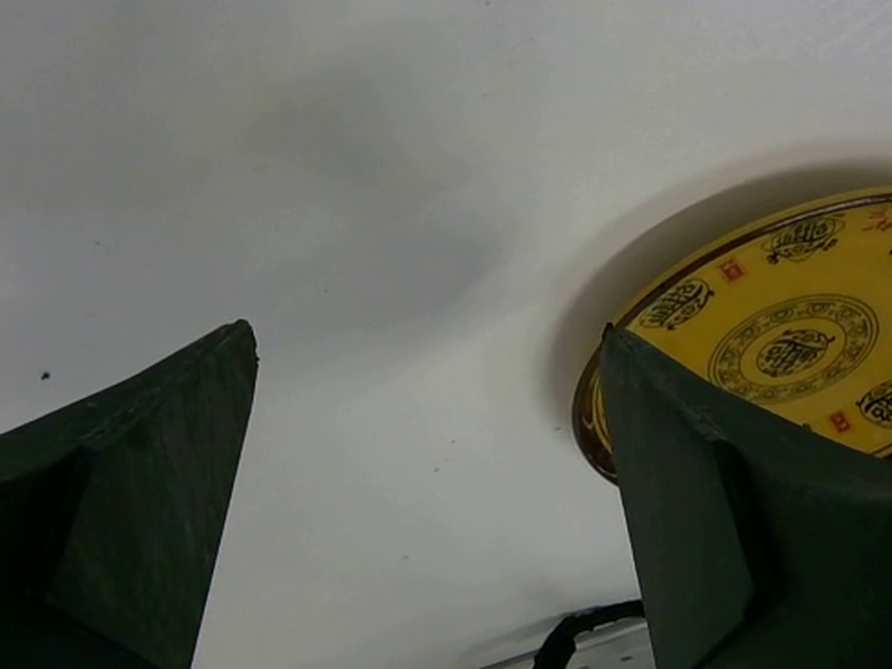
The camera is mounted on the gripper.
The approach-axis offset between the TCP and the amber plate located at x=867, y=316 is 1.8 inches.
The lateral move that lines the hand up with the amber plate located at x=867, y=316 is 5.3 inches right.
